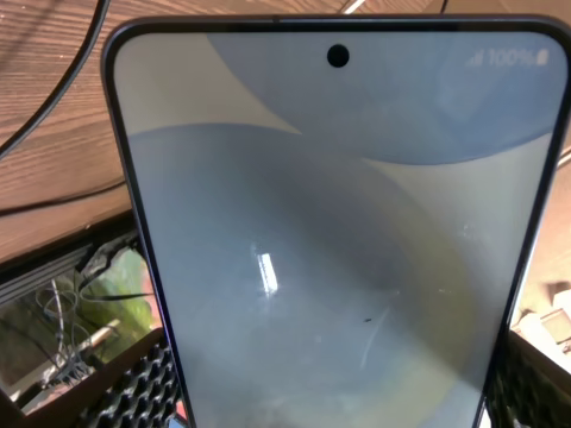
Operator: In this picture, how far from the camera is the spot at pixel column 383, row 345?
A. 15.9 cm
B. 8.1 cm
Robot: B. 8.1 cm
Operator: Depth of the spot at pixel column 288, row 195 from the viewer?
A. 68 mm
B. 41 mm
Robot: A. 68 mm
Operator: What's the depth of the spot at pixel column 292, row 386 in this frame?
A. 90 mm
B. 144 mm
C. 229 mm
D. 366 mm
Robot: A. 90 mm
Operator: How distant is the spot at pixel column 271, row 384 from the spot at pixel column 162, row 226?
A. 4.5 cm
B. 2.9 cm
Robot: A. 4.5 cm
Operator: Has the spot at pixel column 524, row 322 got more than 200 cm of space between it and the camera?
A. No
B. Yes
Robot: A. No
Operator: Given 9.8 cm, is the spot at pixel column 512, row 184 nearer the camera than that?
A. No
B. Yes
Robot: B. Yes
